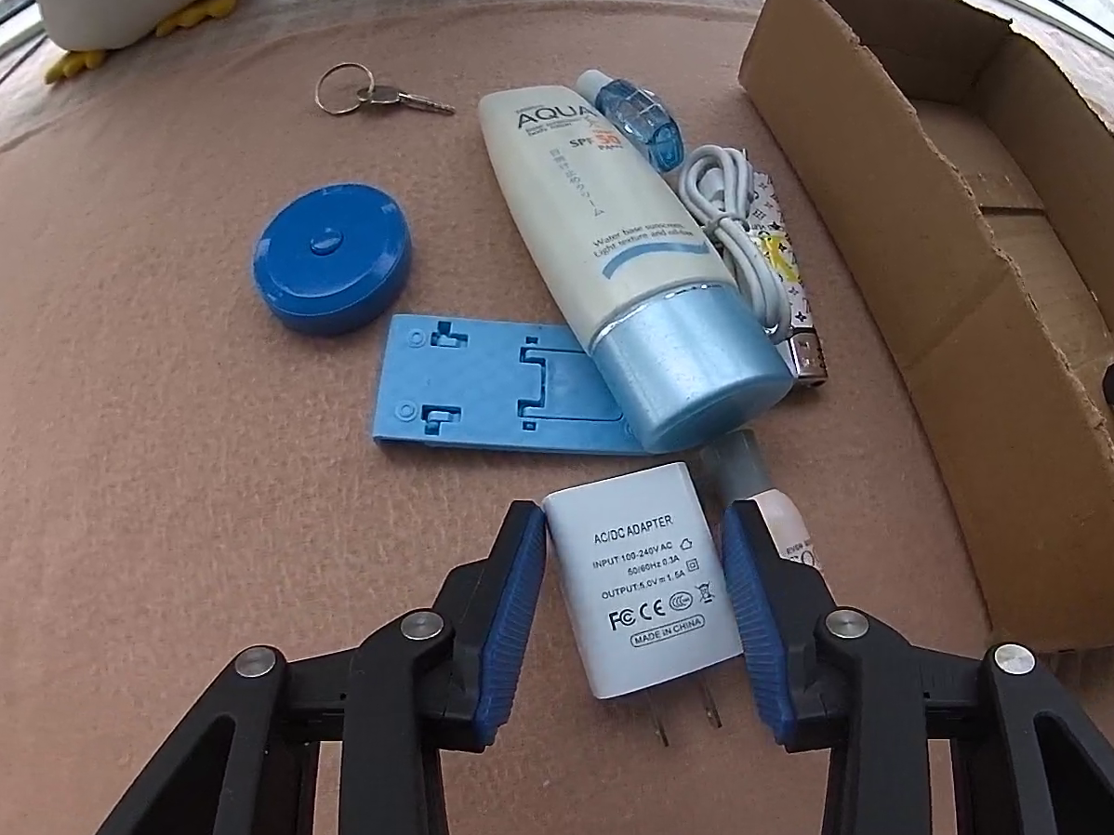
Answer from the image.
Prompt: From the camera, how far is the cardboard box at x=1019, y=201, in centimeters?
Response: 22.7 centimeters

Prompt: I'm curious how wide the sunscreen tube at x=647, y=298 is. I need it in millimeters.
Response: 42 millimeters

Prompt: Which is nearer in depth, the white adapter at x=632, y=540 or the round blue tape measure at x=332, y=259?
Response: the white adapter

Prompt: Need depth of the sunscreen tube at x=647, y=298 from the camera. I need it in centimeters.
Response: 13.0 centimeters

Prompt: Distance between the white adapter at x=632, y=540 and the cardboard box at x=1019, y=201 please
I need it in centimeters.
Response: 25.0 centimeters

